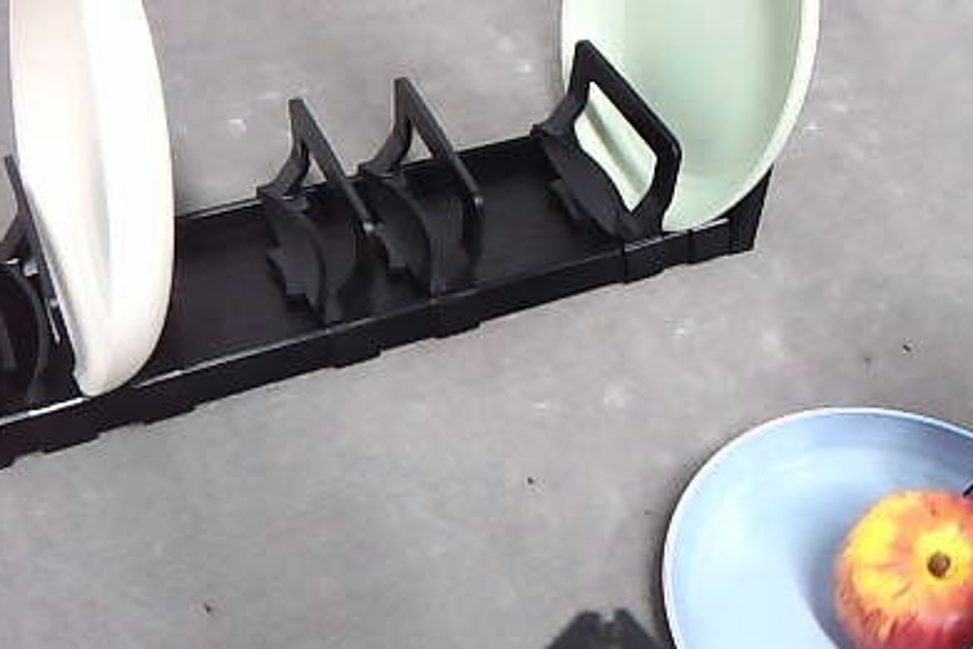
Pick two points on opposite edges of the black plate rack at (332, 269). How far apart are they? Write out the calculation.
Physical size ≈ 12.6 cm
Edges: (308, 107), (354, 362)
Size in the image = sqrt((354 - 308)^2 + (362 - 107)^2) = 259 px
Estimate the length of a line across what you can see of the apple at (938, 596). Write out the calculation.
Physical size ≈ 6.5 cm
Edges: (879, 504), (972, 648)
Size in the image = sqrt((972 - 879)^2 + (648 - 504)^2) = 171 px
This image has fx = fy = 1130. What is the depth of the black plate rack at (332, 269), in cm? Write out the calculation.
Distance = focal length * physical size / size in the image = 1130 * 12.6 / 259 = 55.0 cm
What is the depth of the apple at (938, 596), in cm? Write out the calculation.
Distance = focal length * physical size / size in the image = 1130 * 6.5 / 171 = 43.0 cm
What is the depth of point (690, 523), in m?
0.479
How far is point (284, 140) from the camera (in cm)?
65.1
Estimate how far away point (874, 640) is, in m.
0.435
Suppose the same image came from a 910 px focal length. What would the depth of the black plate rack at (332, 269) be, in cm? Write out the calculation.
Distance = focal length * physical size / size in the image = 910 * 12.6 / 259 = 44.3 cm
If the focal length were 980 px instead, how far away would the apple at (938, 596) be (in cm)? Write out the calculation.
Distance = focal length * physical size / size in the image = 980 * 6.5 / 171 = 37.3 cm
